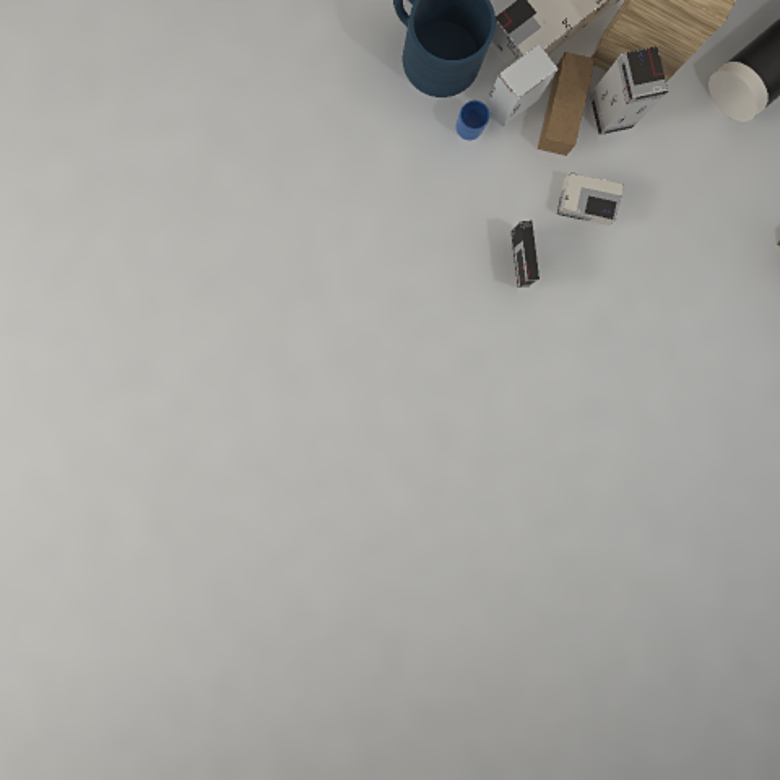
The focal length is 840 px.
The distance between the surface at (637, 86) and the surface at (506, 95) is 0.126 m.
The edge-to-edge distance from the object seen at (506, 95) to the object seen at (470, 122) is 0.012 m.
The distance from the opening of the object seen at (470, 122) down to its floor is 0.027 m.
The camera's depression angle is 85 degrees.
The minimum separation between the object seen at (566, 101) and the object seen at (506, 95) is 0.011 m.
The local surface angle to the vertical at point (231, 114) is 90 degrees.
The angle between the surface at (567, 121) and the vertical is 90 degrees.
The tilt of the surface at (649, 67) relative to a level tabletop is 0 degrees.
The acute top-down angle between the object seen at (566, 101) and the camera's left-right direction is 77 degrees.
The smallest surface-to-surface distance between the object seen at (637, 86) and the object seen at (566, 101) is 0.010 m.
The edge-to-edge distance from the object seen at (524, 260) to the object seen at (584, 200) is 0.041 m.
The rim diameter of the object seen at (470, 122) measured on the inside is 0.028 m.
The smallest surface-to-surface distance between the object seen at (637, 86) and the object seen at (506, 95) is 0.056 m.
